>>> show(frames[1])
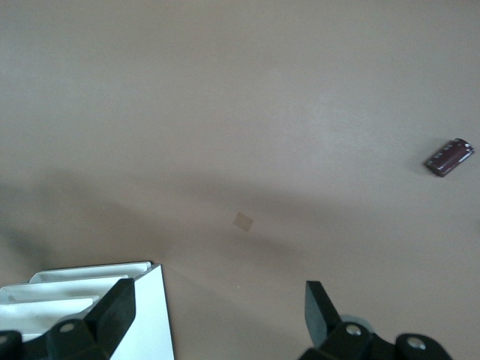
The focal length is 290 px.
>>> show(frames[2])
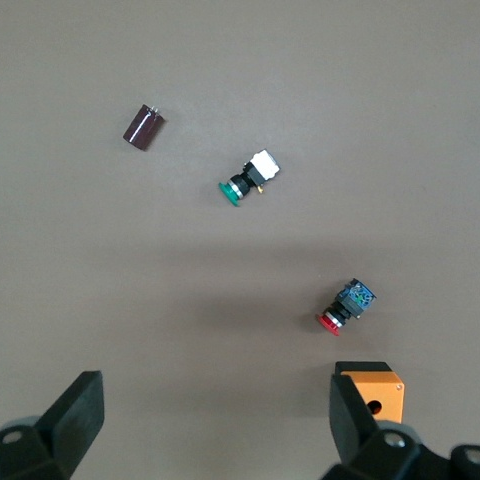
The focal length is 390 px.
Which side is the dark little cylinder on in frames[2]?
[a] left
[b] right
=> a
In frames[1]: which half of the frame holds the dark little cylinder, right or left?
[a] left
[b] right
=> b
